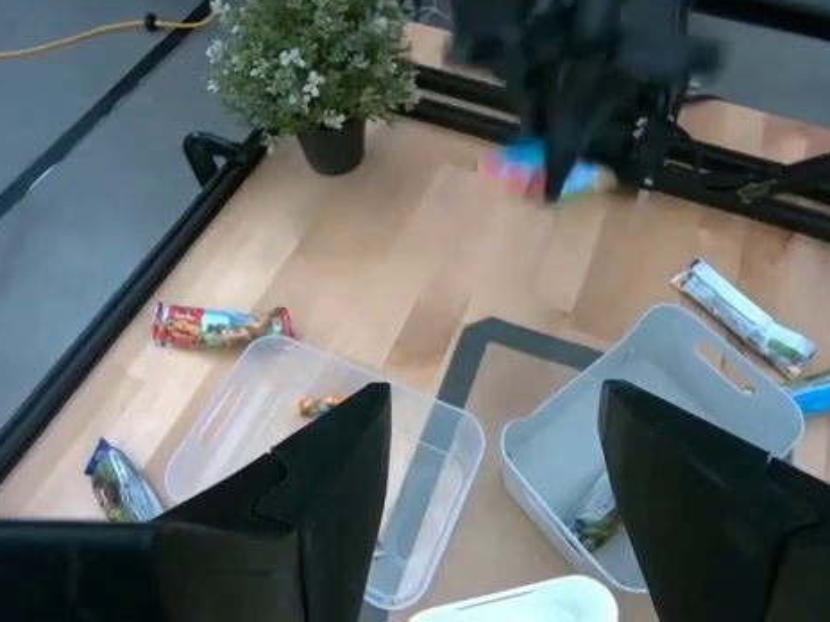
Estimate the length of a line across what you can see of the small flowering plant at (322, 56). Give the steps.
True size ≈ 18.8 cm
Edge pixels: (208, 56), (405, 56)
Apparent size = 405 - 208 = 197 px
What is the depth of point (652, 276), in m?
0.582
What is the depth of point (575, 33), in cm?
32.8
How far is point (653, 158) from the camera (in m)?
0.620
